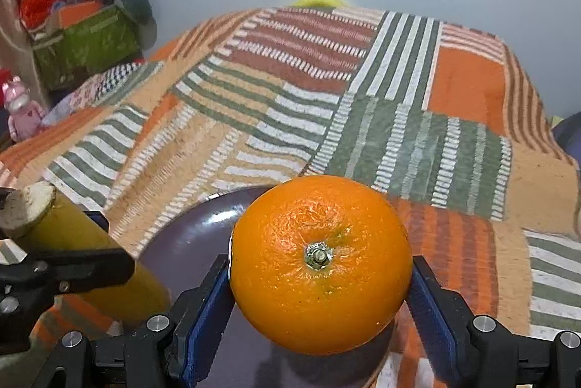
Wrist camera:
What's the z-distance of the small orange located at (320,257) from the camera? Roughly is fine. 9 cm.
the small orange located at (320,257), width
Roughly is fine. 6 cm.
